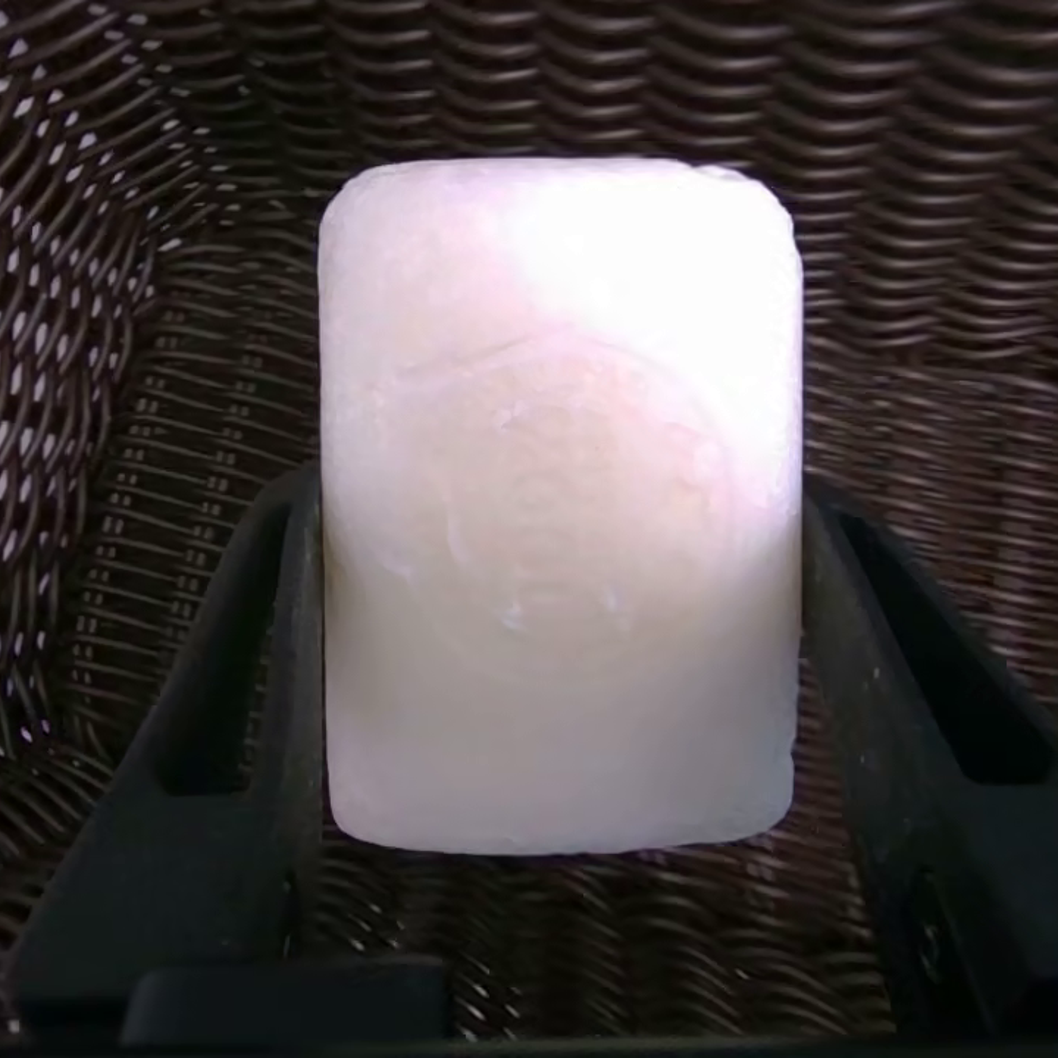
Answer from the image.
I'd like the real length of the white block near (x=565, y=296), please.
Maybe 11.2 cm.
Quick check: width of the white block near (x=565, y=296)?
About 7.7 cm.
